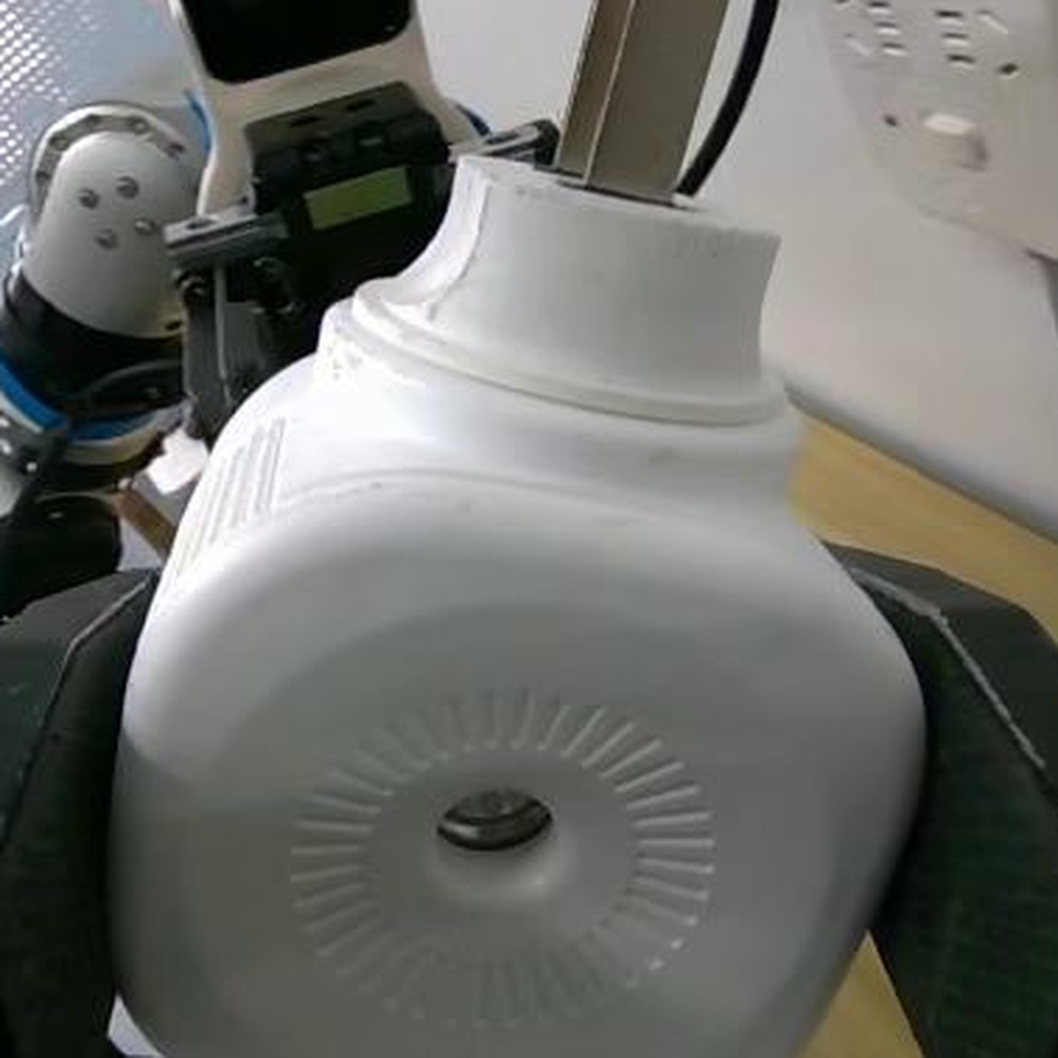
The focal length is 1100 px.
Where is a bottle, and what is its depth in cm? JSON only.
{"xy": [513, 790], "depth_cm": 7.7}
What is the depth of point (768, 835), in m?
0.075
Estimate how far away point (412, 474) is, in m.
0.071
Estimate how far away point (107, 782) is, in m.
0.080
